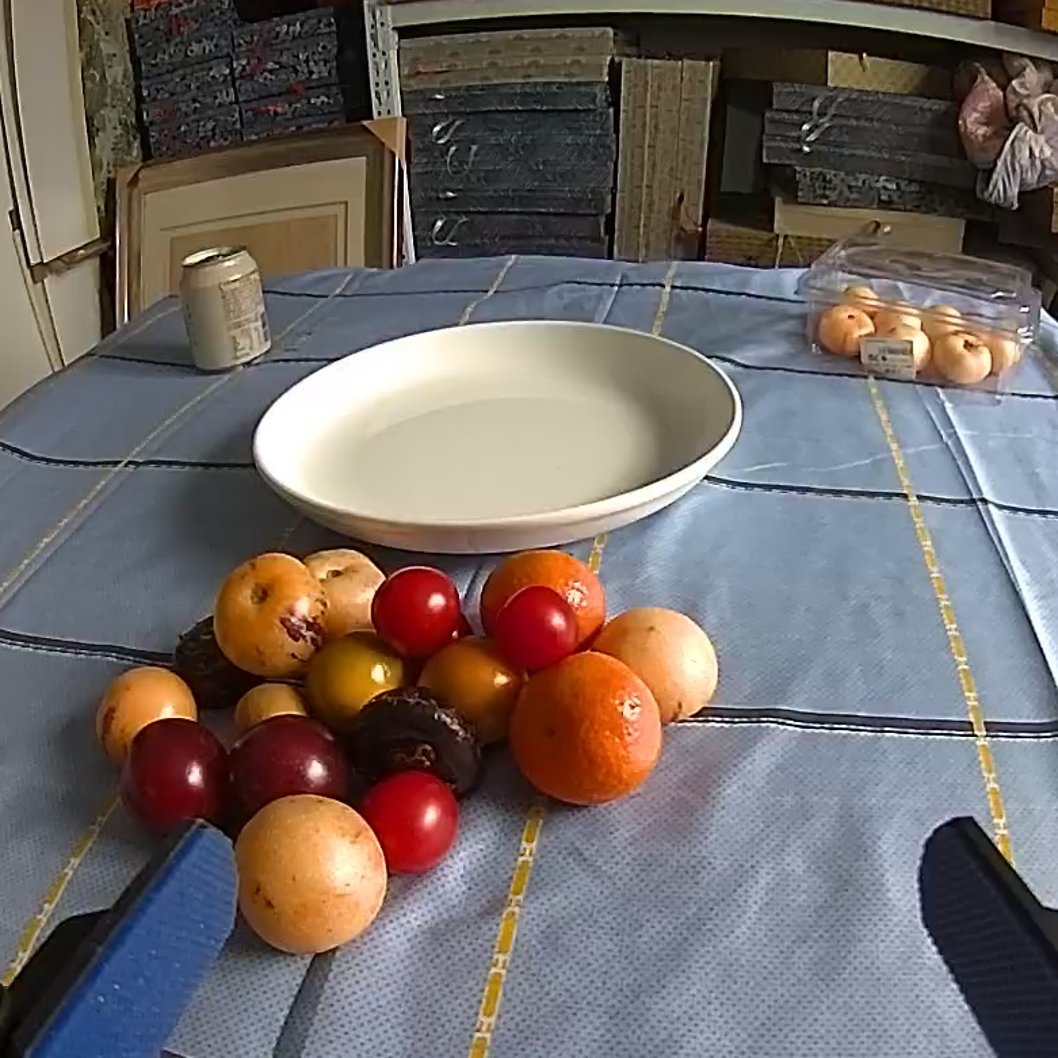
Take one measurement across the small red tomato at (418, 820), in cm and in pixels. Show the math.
Physical size ≈ 3.0 cm
Opposite edges: (395, 772), (439, 862)
Size in the image = √((439 - 395)² + (862 - 772)²) = 100 px
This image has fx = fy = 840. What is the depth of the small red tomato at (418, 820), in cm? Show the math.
Distance = focal length × physical size / size in the image = 840 × 3.0 / 100 = 25.2 cm
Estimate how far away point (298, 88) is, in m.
1.39
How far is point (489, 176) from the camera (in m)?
1.42
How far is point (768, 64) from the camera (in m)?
1.26
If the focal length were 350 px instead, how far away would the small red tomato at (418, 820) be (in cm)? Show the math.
Distance = focal length × physical size / size in the image = 350 × 3.0 / 100 = 10.5 cm
